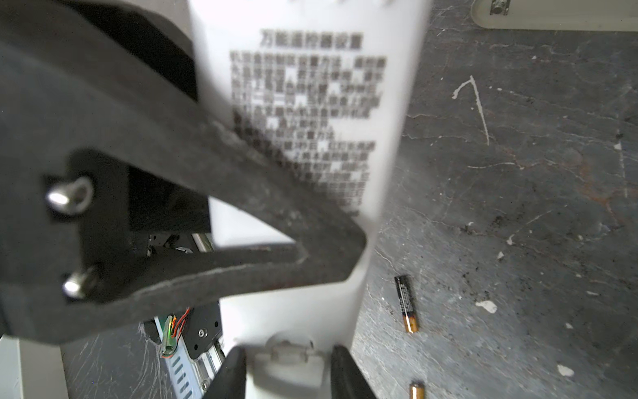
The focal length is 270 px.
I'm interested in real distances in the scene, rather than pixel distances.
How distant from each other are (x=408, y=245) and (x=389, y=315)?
61 millimetres

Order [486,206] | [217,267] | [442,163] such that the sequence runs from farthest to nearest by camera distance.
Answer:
1. [442,163]
2. [486,206]
3. [217,267]

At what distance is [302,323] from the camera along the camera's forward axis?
0.083 metres

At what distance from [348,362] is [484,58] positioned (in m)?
0.303

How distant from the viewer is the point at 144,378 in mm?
347

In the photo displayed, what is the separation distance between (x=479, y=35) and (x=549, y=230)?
0.186 m

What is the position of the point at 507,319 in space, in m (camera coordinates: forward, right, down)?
(0.220, 0.139, 0.085)

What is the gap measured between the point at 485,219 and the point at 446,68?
150 mm

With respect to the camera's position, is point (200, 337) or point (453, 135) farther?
point (200, 337)

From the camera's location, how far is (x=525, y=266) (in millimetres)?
225

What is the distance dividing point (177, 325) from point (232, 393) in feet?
1.089

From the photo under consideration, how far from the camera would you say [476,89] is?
10.92 inches

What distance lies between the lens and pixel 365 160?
0.064m

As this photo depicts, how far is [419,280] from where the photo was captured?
0.823 ft

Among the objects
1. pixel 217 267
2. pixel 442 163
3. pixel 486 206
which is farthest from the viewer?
pixel 442 163

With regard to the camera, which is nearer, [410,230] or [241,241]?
[241,241]

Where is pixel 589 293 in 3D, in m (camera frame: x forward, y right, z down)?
(0.208, 0.182, 0.060)

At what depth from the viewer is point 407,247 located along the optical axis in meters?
0.262

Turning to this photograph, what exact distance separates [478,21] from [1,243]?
366 millimetres

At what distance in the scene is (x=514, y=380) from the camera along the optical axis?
20.9cm

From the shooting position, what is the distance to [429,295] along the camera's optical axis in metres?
0.244

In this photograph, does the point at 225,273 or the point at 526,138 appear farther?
the point at 526,138

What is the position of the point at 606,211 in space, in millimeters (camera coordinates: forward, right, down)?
(216, 200, 8)
